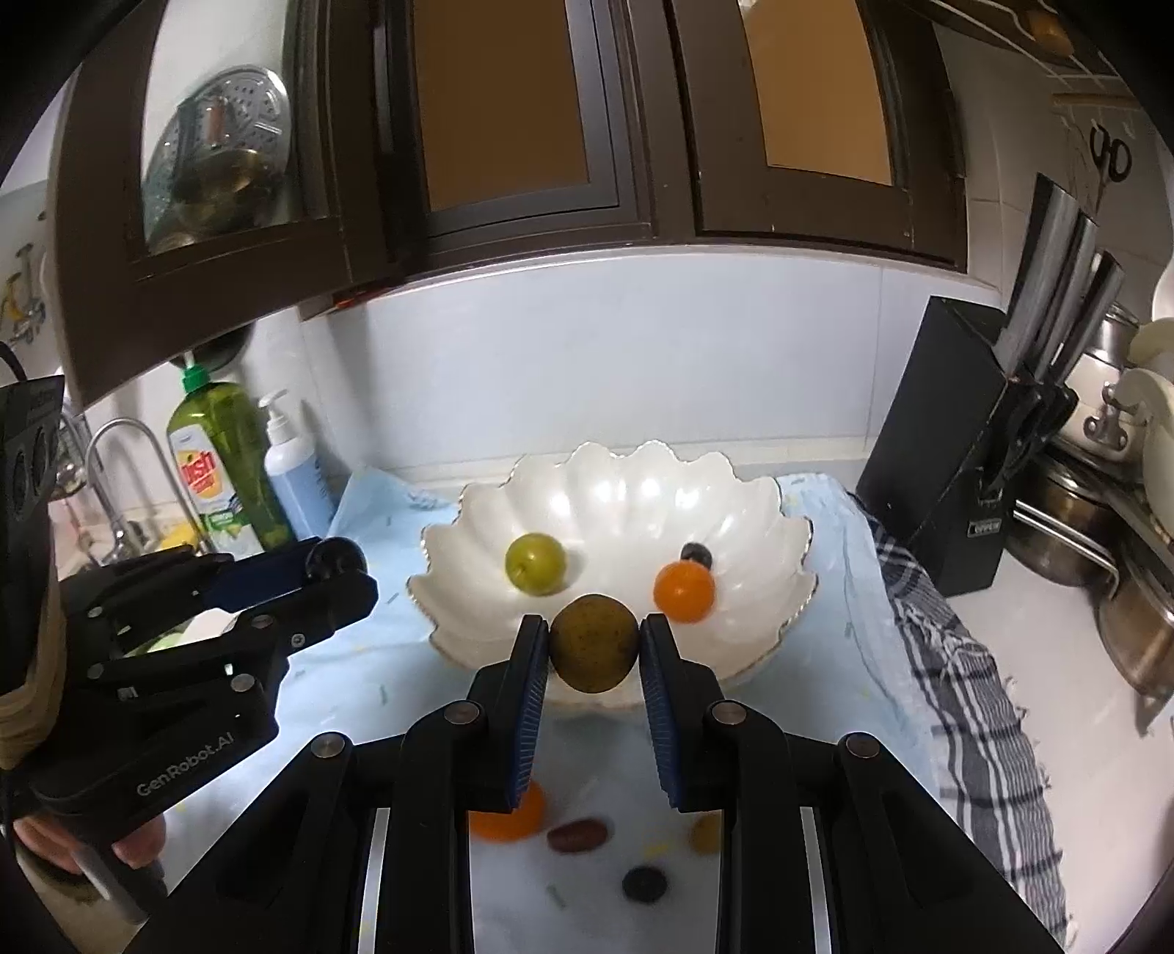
Prompt: So that the arms' paths don't cross, which object should the right-hand arm in the image handle, the small orange fruit at (684, 591) or the knife block at (954, 455)?
Response: The knife block

Prompt: If this image were shown on a transparent display and viewed from its back, is the knife block at (954, 455) to the left or right of the green fruit at (536, 563)?
Response: Left

Prompt: If the camera pans left, will the blue cloth at (844, 660) drift toward the middle of the frame?
Response: No

Prompt: Moving sideways at a steady speed, the blue cloth at (844, 660) would exit the picture slowest by heading which way, left or right?
Response: Left

